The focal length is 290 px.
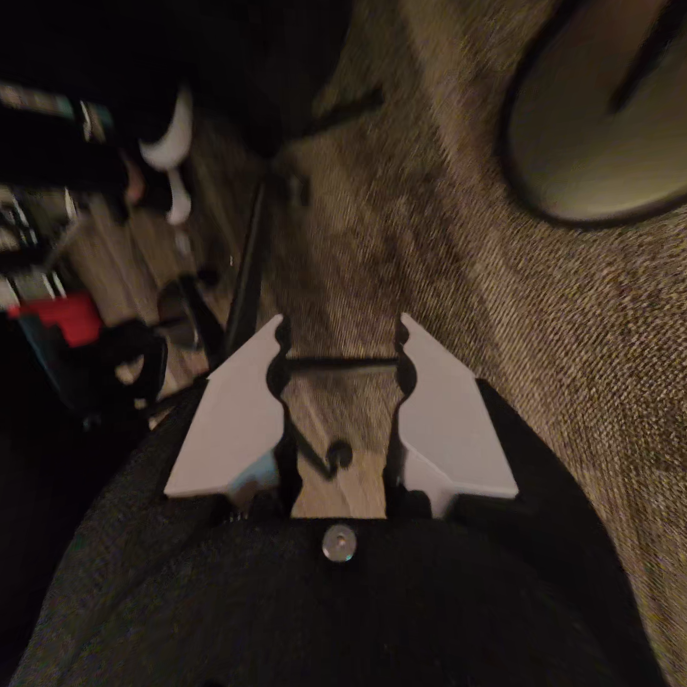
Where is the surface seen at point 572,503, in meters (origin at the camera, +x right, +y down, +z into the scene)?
(0.047, 0.033, 0.059)

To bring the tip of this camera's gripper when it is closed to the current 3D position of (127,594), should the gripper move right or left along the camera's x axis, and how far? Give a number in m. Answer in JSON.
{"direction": "left", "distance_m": 0.035}

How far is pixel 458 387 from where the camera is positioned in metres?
0.088

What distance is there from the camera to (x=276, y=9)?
0.324 meters

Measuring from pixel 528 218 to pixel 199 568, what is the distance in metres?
0.484

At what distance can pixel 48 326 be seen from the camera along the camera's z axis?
32.8 cm

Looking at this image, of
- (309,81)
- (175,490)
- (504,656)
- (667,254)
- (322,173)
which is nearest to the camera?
(504,656)

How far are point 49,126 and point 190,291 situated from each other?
14.39 inches

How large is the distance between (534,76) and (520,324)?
30.4cm

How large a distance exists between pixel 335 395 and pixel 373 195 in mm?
446

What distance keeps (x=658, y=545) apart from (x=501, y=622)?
661 millimetres

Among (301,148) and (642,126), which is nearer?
(642,126)

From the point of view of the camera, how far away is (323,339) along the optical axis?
670 mm

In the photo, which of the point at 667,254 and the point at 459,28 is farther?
the point at 459,28

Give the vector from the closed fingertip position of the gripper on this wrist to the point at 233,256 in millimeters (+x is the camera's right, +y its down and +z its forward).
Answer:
(-285, -210, 590)

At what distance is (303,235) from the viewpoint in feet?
1.967

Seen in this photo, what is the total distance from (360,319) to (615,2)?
486mm

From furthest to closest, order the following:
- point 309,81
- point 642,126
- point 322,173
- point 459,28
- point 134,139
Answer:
point 134,139 > point 322,173 > point 309,81 > point 459,28 > point 642,126

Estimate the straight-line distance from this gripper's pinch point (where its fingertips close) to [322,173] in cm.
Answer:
47.9

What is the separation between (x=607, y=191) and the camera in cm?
33.5

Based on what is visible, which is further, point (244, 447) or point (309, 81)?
point (309, 81)

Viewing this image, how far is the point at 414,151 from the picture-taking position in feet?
1.426

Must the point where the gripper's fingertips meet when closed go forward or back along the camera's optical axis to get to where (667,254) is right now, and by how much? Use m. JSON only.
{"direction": "forward", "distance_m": 0.180}

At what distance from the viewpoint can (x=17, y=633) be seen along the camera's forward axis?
0.220 m

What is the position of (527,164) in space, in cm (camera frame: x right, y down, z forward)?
(23.3, -22.7, 36.4)

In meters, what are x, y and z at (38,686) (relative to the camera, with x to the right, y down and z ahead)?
(-0.041, 0.046, 0.038)

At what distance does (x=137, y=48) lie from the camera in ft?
1.240
